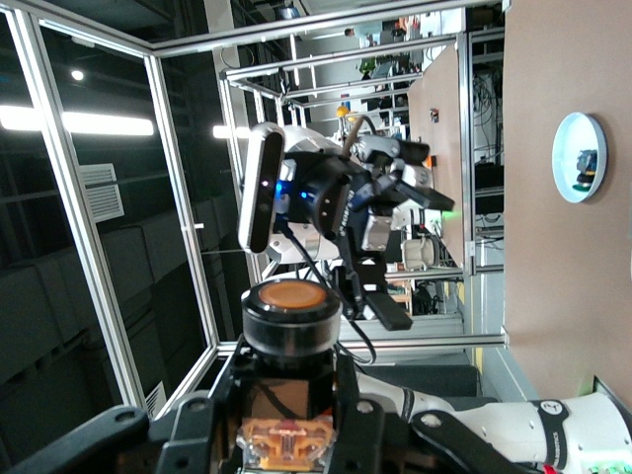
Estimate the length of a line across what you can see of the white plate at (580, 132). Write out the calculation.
Actual size ≈ 17.8 cm
Edges: (579, 113), (579, 201)
Size in pixels = 201 − 113 = 88 px
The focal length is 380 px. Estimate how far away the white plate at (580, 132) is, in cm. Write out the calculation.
Depth = focal length × actual size / size in pixels = 380 × 17.8 / 88 = 76.9 cm
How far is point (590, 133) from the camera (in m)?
0.732
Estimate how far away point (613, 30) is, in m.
0.660
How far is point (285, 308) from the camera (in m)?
0.130
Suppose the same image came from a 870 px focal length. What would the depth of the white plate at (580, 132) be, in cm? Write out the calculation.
Depth = focal length × actual size / size in pixels = 870 × 17.8 / 88 = 176.0 cm
